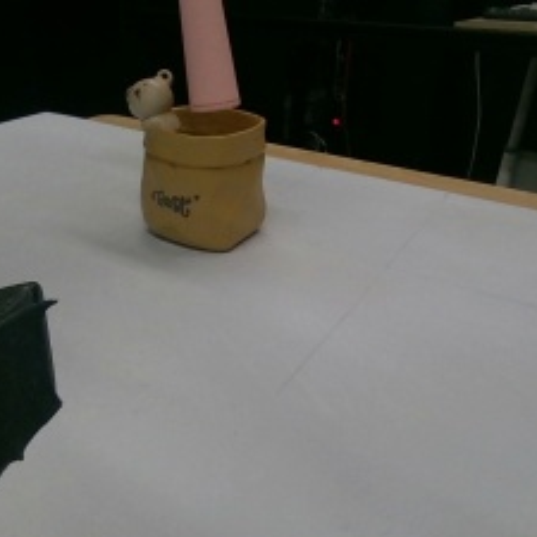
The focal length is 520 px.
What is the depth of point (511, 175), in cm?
157.2
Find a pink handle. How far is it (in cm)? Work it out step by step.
Position in the image: (204, 27)
Edge pixels: (184, 57), (229, 52)
Size in pixels = √((229 − 184)² + (57 − 52)²) = 45 px
True size ≈ 2.7 cm
Distance = focal length × true size ÷ size in pixels = 520 × 2.7 ÷ 45 = 31.2 cm
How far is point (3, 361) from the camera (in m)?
0.072
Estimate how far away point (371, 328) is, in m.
0.268
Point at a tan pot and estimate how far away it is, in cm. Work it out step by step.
Position in the image: (201, 189)
Edge pixels: (144, 178), (261, 178)
Size in pixels = 261 − 144 = 117 px
True size ≈ 7.6 cm
Distance = focal length × true size ÷ size in pixels = 520 × 7.6 ÷ 117 = 33.8 cm
